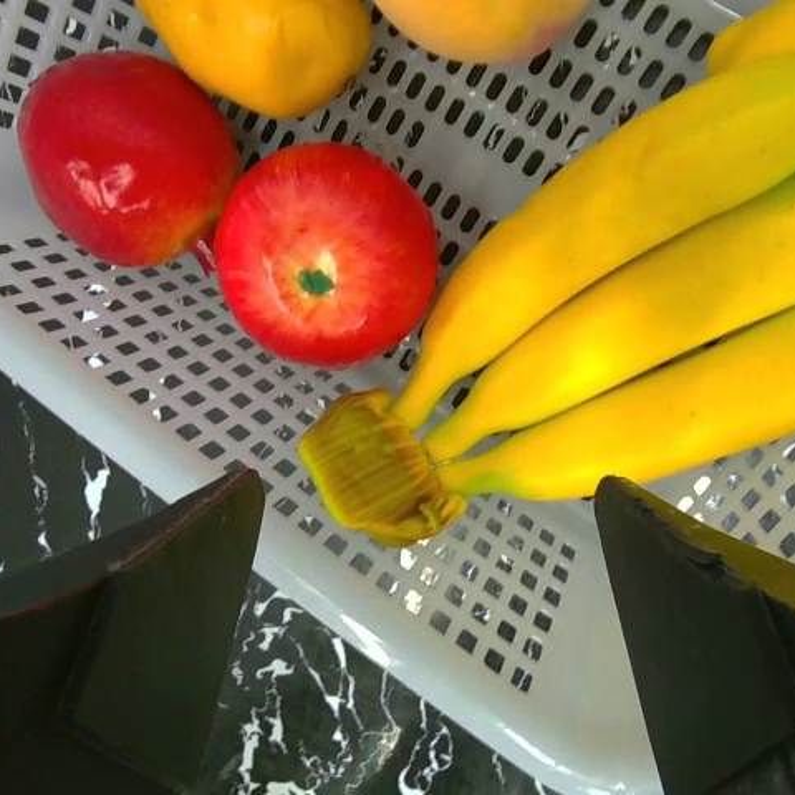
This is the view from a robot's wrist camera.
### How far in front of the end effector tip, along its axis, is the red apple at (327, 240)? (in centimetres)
It's 9.0 cm.

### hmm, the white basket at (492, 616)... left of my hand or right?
Right.

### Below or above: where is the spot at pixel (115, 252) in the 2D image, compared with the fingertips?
The spot at pixel (115, 252) appears above the fingertips in the 2D image.

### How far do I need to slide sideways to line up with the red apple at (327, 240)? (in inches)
1.3 in left.

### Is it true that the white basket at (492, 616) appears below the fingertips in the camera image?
Yes.

